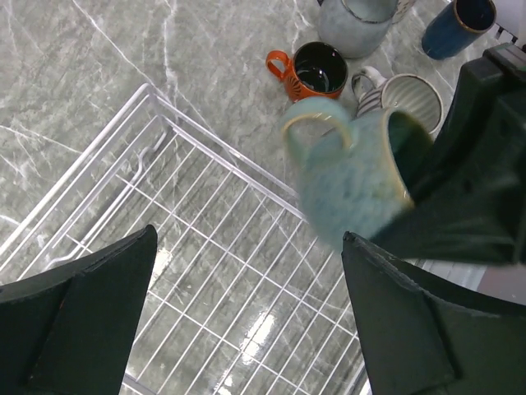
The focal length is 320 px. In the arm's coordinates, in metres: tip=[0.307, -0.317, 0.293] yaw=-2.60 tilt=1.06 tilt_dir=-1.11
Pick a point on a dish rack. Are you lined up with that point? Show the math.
Dish rack: pixel (247, 312)
Going straight down, the gripper lands at: (226, 249)
Error right in the picture ≈ 0.031 m
Error up in the picture ≈ -0.080 m
Picture right, in the arm's axes = (cos(yaw), sin(yaw)) = (cos(-2.60), sin(-2.60)) = (-0.857, -0.516)
Picture up, in the arm's axes = (-sin(yaw), cos(yaw)) = (0.516, -0.857)
Move = error right · picture right + error up · picture up = 0.031 · (-0.857, -0.516) + (-0.080) · (0.516, -0.857) = (-0.068, 0.053) m
Goal = tip + move = (0.307, -0.317) + (-0.068, 0.053) = (0.239, -0.264) m
Distance to move = √((-0.068)² + 0.053²) = 0.086 m
Lined up (within 0.02 m)? 0.086 ≥ 0.02, so no
